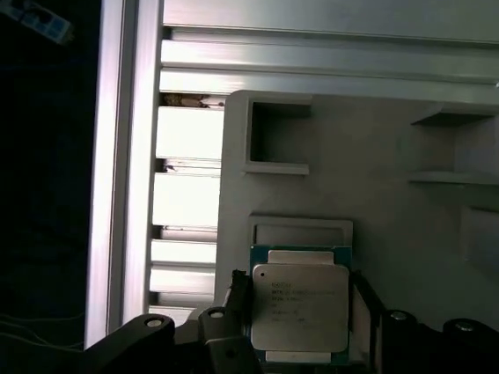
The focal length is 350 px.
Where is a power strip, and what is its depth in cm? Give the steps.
Position in the image: (57, 30)
Edge pixels: (30, 28), (41, 7)
Span in the image = √((41 − 30)² + (28 − 7)²) = 24 px
Actual span ≈ 7.3 cm
Depth = focal length × actual span / span in the image = 350 × 7.3 / 24 = 106.5 cm
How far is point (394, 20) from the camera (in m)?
0.21
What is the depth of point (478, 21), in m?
0.21
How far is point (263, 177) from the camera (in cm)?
20.2
